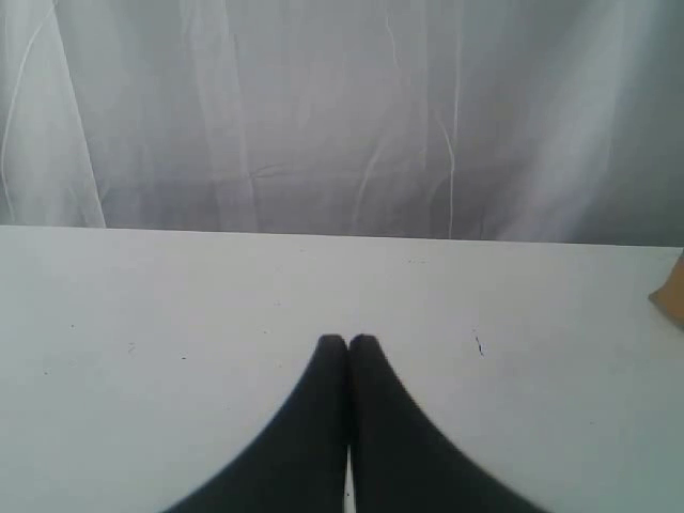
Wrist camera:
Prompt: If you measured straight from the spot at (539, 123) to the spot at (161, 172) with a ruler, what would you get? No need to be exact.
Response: about 57 cm

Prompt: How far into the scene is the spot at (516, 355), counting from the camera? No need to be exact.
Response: about 48 cm

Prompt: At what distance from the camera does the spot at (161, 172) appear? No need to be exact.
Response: about 84 cm

